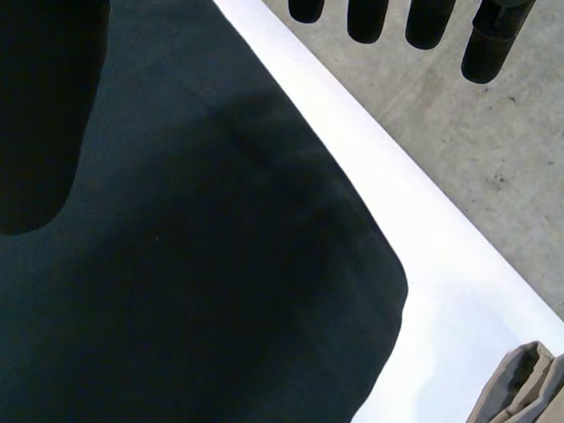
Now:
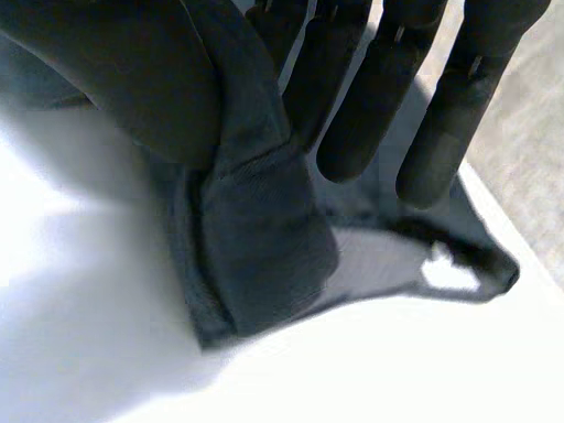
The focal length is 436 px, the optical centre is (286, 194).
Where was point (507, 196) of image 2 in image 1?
[440, 173]
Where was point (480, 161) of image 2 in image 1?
[415, 146]
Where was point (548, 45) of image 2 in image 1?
[452, 43]
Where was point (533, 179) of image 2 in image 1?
[458, 155]
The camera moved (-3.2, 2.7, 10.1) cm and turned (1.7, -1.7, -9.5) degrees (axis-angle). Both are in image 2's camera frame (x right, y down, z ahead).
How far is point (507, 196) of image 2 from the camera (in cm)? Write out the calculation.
Same point in image 1: (440, 173)
Lens distortion: small
Without the rotation = (440, 173) rotated by (-1.7, 1.7, 9.5) degrees = (455, 213)
Disparity in x = 455 - 507 = -52 px
Pixels from centre = 455 - 286 = 169 px
Depth = (focal length · move right - pixels from centre · move ahead) / disparity = (436 · (-3.2) - 169 · 10.1) / (-52) = (-1395.2 - 1706.9) / (-52) = -3102.1 / (-52) = 59.7 cm
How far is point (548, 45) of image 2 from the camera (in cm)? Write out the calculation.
Same point in image 1: (452, 43)
Lens distortion: small
Without the rotation = (452, 43) rotated by (-1.7, 1.7, 9.5) degrees = (487, 86)
Disparity in x = 487 - 548 = -61 px
Pixels from centre = 487 - 286 = 201 px
Depth = (focal length · move right - pixels from centre · move ahead) / disparity = (436 · (-3.2) - 201 · 10.1) / (-61) = (-1395.2 - 2030.1) / (-61) = -3425.3 / (-61) = 56.2 cm
